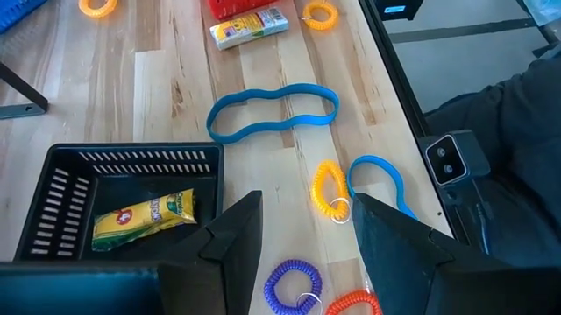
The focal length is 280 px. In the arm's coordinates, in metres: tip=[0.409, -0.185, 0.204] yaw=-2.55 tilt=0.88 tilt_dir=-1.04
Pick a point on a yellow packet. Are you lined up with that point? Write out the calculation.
Yellow packet: pixel (133, 222)
Where the gripper would land if it went straight down: (280, 276)
Offset right in the image ≈ -0.132 m
Offset up in the image ≈ 0.040 m
Image right, in the arm's axes = (cos(yaw), sin(yaw)) = (cos(-2.55), sin(-2.55)) = (-0.830, -0.558)
Image up, in the arm's axes = (-sin(yaw), cos(yaw)) = (0.558, -0.830)
Move = offset right × image right + offset up × image up = -0.132 × (-0.830, -0.558) + 0.040 × (0.558, -0.830) = (0.132, 0.040) m
Goal = tip + move = (0.409, -0.185) + (0.132, 0.040) = (0.541, -0.145) m
Distance to move = √(0.132² + 0.040²) = 0.138 m
Lined up (within 0.02 m)? 0.138 ≥ 0.02, so no
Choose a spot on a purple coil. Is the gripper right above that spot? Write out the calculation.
Purple coil: pixel (291, 265)
Where the gripper would land if it went straight down: (280, 276)
Offset right in the image ≈ 0.010 m
Offset up in the image ≈ 0.010 m
Image right, in the arm's axes = (cos(yaw), sin(yaw)) = (cos(-2.55), sin(-2.55)) = (-0.830, -0.558)
Image up, in the arm's axes = (-sin(yaw), cos(yaw)) = (0.558, -0.830)
Move = offset right × image right + offset up × image up = 0.010 × (-0.830, -0.558) + 0.010 × (0.558, -0.830) = (-0.003, -0.014) m
Goal = tip + move = (0.409, -0.185) + (-0.003, -0.014) = (0.406, -0.199) m
Distance to move = √((-0.003)² + (-0.014)²) = 0.014 m
Lined up (within 0.02 m)? 0.014 < 0.02, so yes
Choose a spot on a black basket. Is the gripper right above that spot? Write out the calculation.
Black basket: pixel (100, 178)
Where the gripper would land if it went straight down: (280, 276)
Offset right in the image ≈ -0.188 m
Offset up in the image ≈ 0.091 m
Image right, in the arm's axes = (cos(yaw), sin(yaw)) = (cos(-2.55), sin(-2.55)) = (-0.830, -0.558)
Image up, in the arm's axes = (-sin(yaw), cos(yaw)) = (0.558, -0.830)
Move = offset right × image right + offset up × image up = -0.188 × (-0.830, -0.558) + 0.091 × (0.558, -0.830) = (0.207, 0.029) m
Goal = tip + move = (0.409, -0.185) + (0.207, 0.029) = (0.616, -0.156) m
Distance to move = √(0.207² + 0.029²) = 0.209 m
Lined up (within 0.02 m)? 0.209 ≥ 0.02, so no
